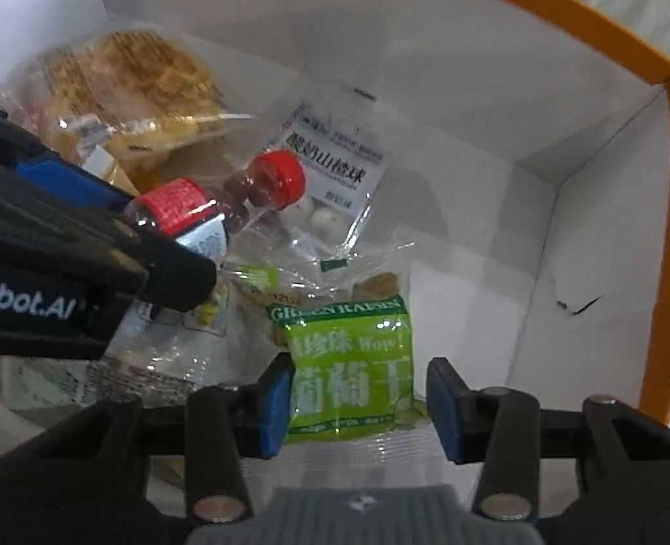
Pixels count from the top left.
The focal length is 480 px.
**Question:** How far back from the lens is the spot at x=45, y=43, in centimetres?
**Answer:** Roughly 20.7 cm.

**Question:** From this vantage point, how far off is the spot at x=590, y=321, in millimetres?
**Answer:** Roughly 160 mm.

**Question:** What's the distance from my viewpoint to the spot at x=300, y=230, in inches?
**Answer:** Roughly 7.5 in.

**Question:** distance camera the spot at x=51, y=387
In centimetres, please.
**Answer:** Roughly 14.0 cm.

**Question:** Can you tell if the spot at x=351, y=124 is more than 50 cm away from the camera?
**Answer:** No.

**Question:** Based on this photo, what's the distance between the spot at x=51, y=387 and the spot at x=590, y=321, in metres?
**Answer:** Roughly 0.190 m.

